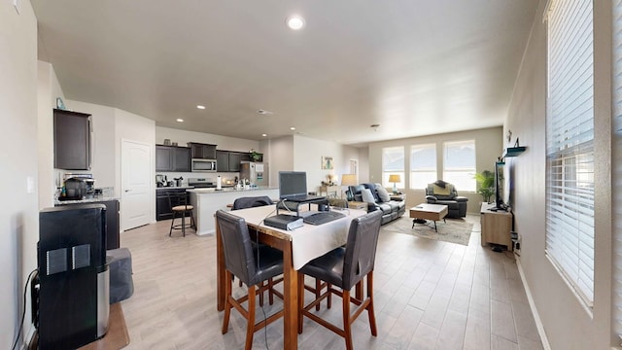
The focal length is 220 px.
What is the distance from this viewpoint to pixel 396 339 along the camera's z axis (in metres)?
1.68

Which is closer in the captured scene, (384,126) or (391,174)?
(384,126)

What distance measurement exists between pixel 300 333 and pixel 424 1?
2781 millimetres

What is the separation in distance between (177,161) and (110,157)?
186 centimetres

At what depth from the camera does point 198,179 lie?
6.90 metres

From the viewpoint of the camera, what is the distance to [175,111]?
4684mm

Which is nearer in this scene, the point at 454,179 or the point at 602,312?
the point at 602,312

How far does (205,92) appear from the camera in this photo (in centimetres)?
361

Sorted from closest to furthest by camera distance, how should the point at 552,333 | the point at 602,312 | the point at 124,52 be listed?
the point at 602,312 < the point at 552,333 < the point at 124,52

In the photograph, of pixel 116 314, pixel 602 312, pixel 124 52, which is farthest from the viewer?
pixel 124 52

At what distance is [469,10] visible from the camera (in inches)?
70.9

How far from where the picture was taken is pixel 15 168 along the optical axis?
1.45 m

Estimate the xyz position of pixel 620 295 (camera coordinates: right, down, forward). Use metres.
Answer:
(1.05, 0.41, 0.74)

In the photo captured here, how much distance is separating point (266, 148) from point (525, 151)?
7280mm

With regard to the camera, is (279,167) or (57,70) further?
(279,167)

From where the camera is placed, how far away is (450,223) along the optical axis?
5.42 metres

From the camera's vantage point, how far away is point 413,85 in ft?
10.8

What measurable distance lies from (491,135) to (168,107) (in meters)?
8.42

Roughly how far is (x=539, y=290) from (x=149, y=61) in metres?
4.55

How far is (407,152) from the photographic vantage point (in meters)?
7.97

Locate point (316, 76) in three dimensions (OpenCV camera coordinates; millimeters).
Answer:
(74, -1361, 3021)

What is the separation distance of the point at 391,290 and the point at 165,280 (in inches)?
103

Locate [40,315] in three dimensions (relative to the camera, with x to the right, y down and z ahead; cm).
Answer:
(-190, 98, 153)
